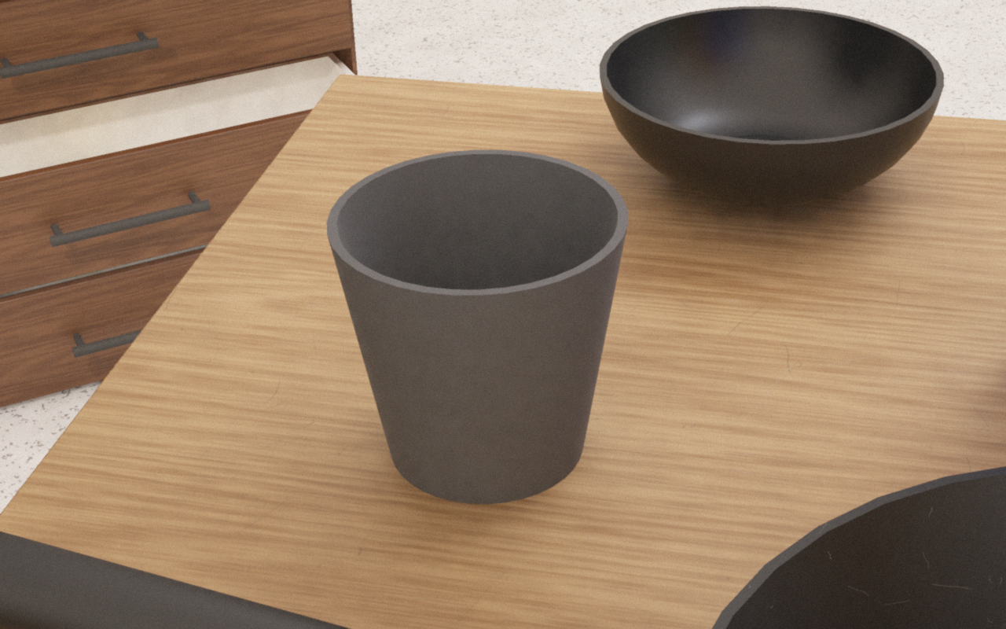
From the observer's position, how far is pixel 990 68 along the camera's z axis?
2.37 metres

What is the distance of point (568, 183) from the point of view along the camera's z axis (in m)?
0.50

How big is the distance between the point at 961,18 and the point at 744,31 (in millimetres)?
1950

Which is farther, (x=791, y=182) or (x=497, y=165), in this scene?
(x=791, y=182)

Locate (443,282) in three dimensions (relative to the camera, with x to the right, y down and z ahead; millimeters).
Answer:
(-19, -10, 526)

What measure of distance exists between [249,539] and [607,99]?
0.825ft

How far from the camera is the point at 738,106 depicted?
2.329 ft

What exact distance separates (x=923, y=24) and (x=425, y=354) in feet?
7.27

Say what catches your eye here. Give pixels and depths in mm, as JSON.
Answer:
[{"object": "bowl", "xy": [769, 99], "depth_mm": 711}]

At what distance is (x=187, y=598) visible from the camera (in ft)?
1.20

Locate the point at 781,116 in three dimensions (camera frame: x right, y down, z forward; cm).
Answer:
(12.2, -8.7, 70.6)

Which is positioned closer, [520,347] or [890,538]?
[890,538]

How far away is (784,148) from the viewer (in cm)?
59.6

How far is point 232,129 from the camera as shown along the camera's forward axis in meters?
1.66

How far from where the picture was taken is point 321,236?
2.103 feet

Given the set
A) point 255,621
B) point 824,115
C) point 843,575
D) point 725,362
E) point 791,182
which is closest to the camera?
point 255,621

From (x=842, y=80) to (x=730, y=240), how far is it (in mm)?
118

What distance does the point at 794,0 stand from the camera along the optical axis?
103.01 inches
